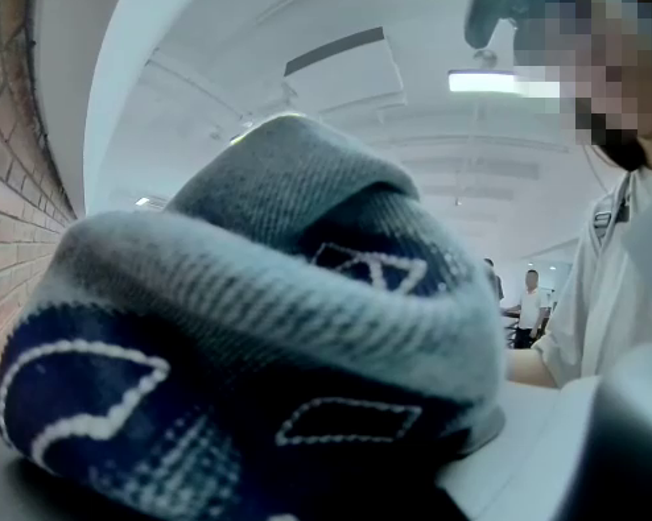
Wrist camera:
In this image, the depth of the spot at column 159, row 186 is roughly 7 ft.
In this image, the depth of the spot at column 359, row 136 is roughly 9 ft.
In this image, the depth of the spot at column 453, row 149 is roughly 9 ft.
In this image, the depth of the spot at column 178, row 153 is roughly 7 ft.
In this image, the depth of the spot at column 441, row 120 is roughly 7 ft.
